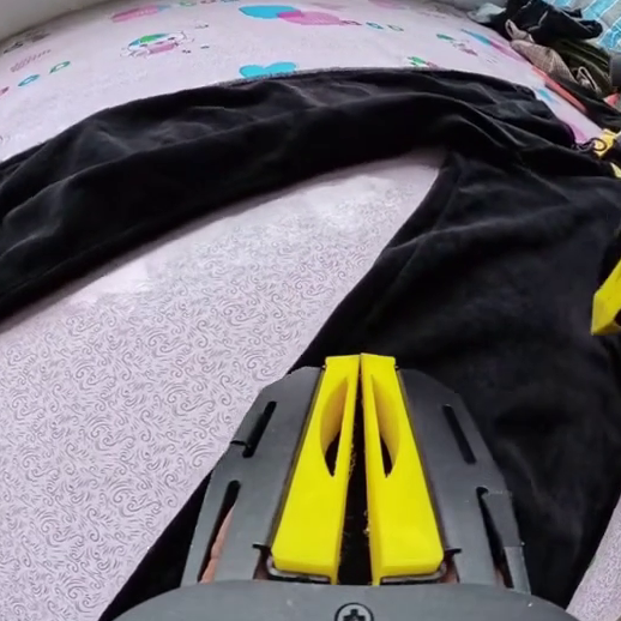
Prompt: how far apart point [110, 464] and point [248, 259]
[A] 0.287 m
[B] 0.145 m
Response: [B] 0.145 m

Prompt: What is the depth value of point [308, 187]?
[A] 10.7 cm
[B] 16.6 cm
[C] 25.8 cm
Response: [C] 25.8 cm

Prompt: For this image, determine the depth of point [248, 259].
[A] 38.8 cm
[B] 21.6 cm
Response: [B] 21.6 cm

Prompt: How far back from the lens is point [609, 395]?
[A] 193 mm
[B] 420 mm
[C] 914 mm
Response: [A] 193 mm

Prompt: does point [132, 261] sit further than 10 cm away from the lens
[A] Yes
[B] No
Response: [A] Yes

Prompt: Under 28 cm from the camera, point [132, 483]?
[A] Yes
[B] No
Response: [A] Yes

